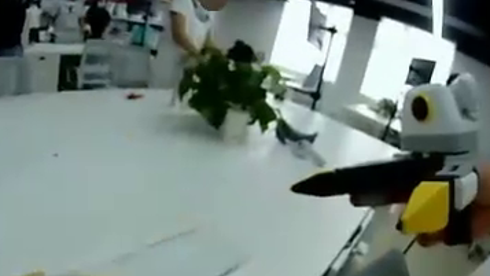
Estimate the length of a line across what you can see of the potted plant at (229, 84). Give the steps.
True span ~ 32.6 cm
Endpoints: (198, 56), (270, 121)
Span in pixels = sqrt((270 - 198)**2 + (121 - 56)**2) = 97 px
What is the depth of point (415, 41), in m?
3.971
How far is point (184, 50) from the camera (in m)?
1.576
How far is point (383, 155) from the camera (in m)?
1.367
